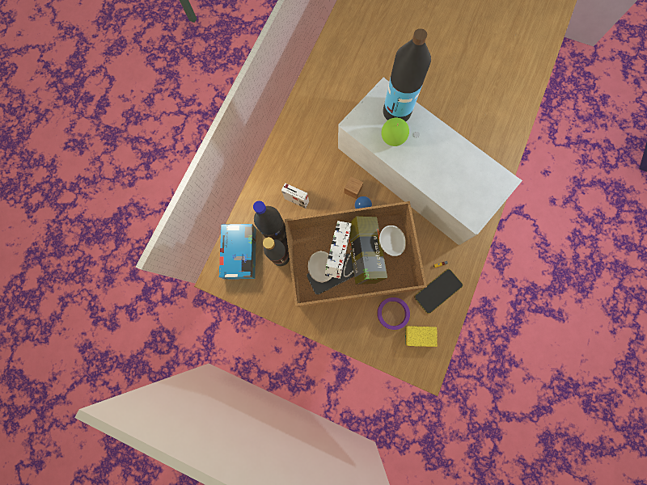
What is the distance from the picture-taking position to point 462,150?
43.19 inches

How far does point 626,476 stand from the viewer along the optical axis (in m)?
1.602

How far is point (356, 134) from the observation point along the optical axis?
3.666 ft

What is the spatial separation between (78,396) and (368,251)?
160.8 centimetres

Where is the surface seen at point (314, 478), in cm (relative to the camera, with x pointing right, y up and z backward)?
(-2.6, -66.7, -103.7)

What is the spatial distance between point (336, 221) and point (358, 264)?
17.6 cm

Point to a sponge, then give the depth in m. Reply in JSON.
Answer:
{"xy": [420, 336], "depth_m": 1.104}

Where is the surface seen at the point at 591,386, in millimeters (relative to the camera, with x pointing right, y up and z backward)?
(1228, -661, -1680)

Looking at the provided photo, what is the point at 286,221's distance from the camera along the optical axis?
1.099 metres

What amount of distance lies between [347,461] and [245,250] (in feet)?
2.673

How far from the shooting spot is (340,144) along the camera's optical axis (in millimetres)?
1231

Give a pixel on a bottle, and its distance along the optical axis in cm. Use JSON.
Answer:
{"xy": [269, 221], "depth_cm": 99.6}

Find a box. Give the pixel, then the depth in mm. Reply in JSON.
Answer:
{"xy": [366, 250], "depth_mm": 1075}

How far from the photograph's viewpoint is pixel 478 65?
52.07 inches

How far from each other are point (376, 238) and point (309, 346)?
85.5 cm

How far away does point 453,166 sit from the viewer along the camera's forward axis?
108.8cm

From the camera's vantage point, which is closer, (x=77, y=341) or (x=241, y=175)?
(x=241, y=175)

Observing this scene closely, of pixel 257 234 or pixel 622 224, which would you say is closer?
pixel 257 234

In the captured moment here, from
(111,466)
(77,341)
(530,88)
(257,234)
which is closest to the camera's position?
(257,234)

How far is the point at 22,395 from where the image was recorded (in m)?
1.743
